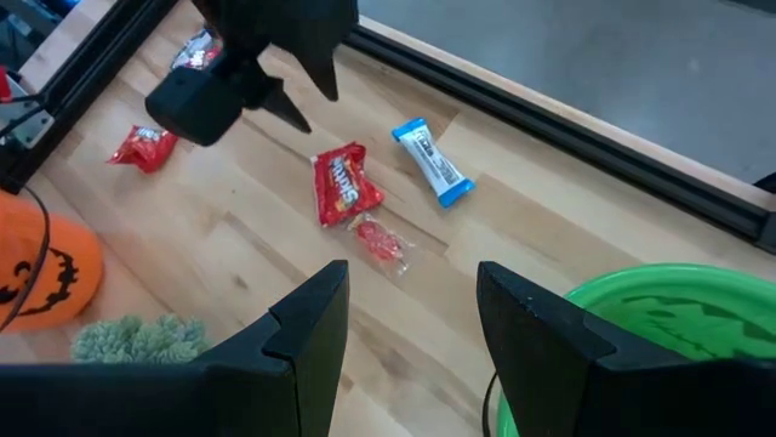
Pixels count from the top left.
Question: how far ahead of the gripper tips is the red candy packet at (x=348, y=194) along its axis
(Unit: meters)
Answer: 0.261 m

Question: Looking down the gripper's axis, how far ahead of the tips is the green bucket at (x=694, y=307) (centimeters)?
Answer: 8.4 cm

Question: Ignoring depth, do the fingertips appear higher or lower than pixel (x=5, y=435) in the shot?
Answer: higher

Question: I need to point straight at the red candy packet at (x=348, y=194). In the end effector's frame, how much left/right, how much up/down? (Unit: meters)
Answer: left 0.046 m, then down 0.057 m

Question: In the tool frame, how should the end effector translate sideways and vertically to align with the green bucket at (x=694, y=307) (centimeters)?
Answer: right 15.5 cm, then down 6.4 cm

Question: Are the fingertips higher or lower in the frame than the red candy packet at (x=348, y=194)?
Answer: lower

